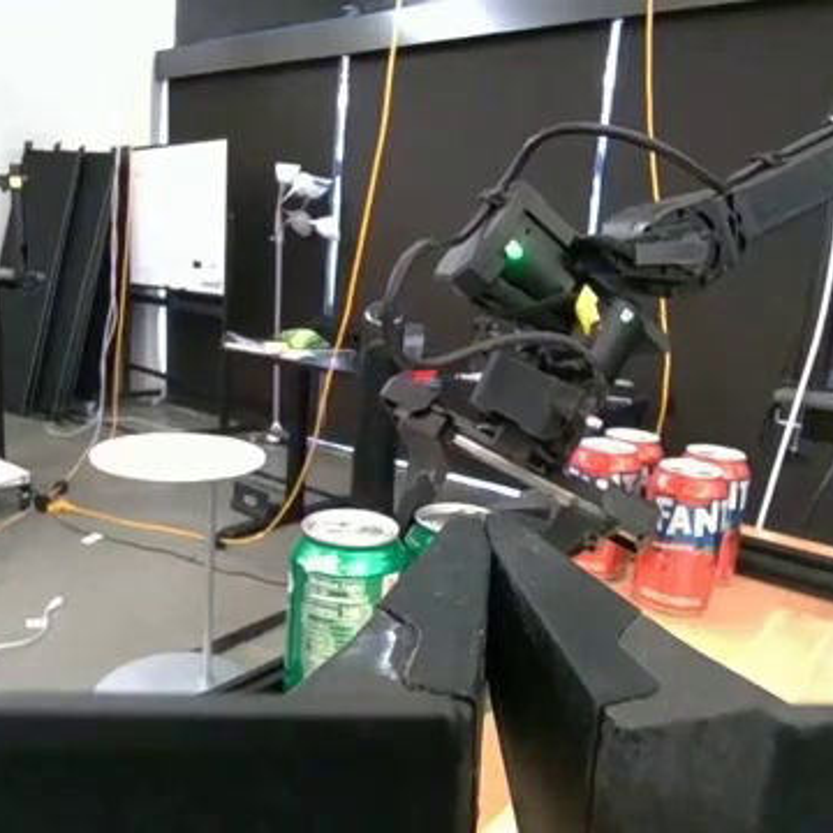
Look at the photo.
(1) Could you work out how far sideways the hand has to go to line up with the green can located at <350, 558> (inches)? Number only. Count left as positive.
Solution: 1.5
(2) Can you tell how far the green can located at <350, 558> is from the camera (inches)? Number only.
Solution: 15.6
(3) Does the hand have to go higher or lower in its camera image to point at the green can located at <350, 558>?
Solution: down
